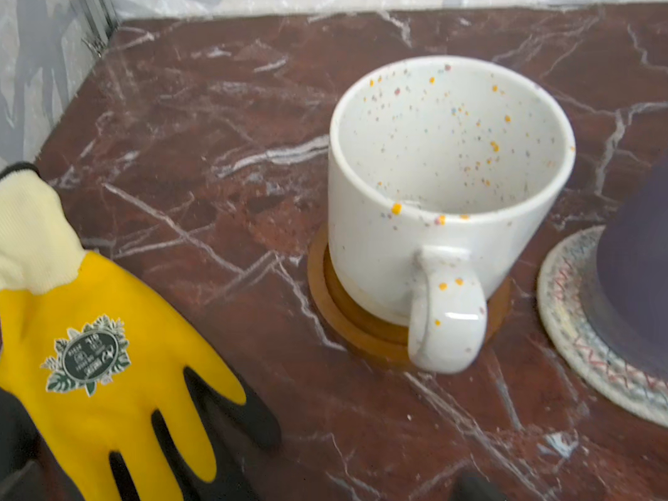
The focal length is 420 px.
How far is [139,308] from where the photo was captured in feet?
0.710

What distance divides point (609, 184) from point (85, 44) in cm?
52.5

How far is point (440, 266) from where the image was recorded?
157 mm

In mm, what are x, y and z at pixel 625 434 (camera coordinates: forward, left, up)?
(225, -128, -78)

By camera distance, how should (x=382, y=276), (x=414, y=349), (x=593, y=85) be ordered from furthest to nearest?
(x=593, y=85), (x=382, y=276), (x=414, y=349)

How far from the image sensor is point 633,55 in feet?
1.260

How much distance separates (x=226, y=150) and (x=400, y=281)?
0.639 ft

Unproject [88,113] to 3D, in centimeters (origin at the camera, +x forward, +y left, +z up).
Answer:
(34.9, 22.4, 11.8)

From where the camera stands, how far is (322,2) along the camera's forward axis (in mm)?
463

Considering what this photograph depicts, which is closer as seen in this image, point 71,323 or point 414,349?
point 414,349

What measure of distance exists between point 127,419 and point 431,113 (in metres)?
0.202

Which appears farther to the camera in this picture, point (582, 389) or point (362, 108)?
point (582, 389)

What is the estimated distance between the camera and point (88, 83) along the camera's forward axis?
1.224ft

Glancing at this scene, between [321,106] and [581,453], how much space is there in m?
0.266

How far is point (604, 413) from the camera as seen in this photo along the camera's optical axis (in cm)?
22.9

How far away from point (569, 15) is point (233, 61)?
29.3 centimetres

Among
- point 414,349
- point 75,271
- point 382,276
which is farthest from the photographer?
point 75,271

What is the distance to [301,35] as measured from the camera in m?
0.409

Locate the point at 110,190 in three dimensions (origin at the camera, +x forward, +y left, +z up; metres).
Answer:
(0.299, 0.173, 0.044)

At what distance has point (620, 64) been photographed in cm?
37.8

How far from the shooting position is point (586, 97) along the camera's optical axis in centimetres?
35.7

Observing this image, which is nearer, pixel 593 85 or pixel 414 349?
pixel 414 349
